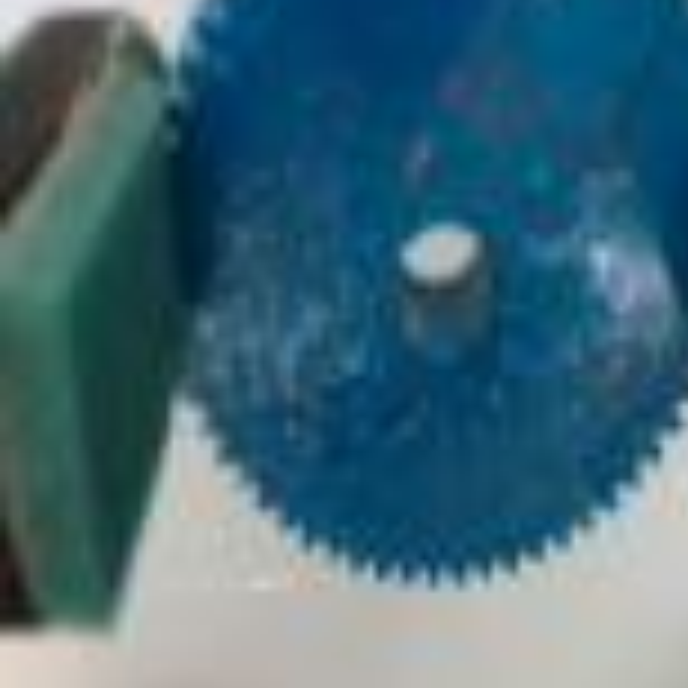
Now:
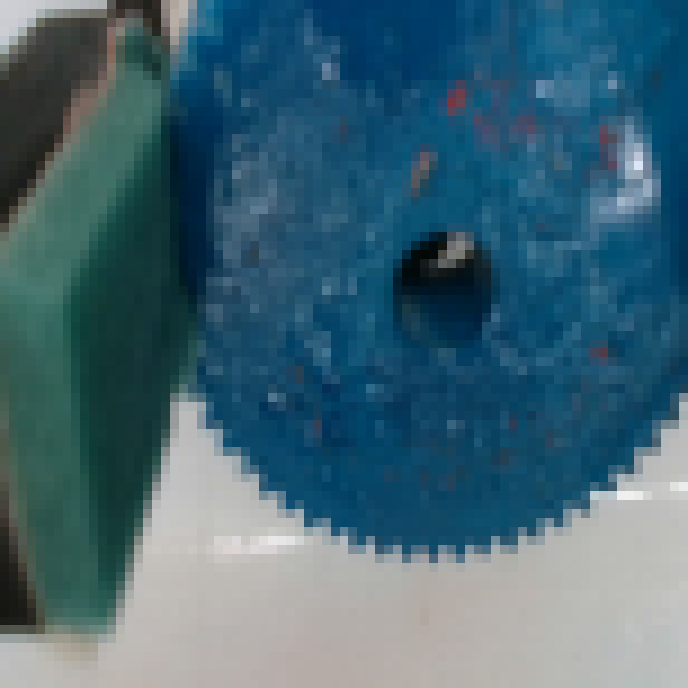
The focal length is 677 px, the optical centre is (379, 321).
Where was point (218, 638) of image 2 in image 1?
[250, 657]
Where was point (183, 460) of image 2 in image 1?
[209, 486]
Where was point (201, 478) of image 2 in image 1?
[228, 503]
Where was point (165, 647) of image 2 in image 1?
[196, 669]
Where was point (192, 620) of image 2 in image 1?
[223, 642]
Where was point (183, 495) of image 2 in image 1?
[210, 521]
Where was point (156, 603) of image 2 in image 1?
[186, 627]
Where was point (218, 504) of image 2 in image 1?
[247, 528]
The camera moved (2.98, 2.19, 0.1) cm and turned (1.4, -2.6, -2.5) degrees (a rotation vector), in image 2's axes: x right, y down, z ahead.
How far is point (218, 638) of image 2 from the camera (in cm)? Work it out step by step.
Same point in image 1: (250, 657)
Lens distortion: too large to triangulate
Estimated depth ≈ 42.7 cm
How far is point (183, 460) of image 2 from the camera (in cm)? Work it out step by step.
Same point in image 1: (209, 486)
Lens distortion: too large to triangulate
Estimated depth ≈ 40.1 cm
